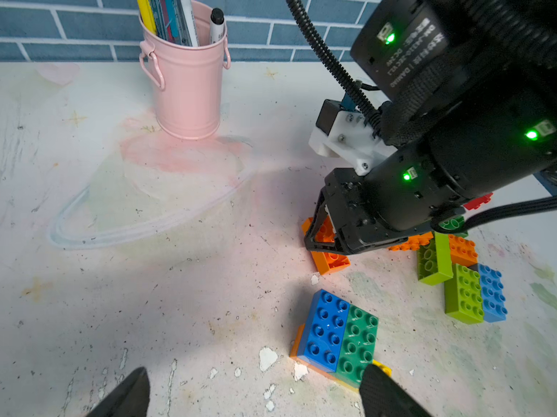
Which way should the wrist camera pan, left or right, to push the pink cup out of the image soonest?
right
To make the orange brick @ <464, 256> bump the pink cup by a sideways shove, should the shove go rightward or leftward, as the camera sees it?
leftward
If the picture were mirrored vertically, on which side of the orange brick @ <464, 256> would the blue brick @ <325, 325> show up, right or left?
left
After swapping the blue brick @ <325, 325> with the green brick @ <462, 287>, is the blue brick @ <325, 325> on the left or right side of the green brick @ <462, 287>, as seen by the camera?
right
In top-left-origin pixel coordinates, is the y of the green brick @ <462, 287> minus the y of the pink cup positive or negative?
positive
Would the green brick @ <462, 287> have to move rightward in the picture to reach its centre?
no
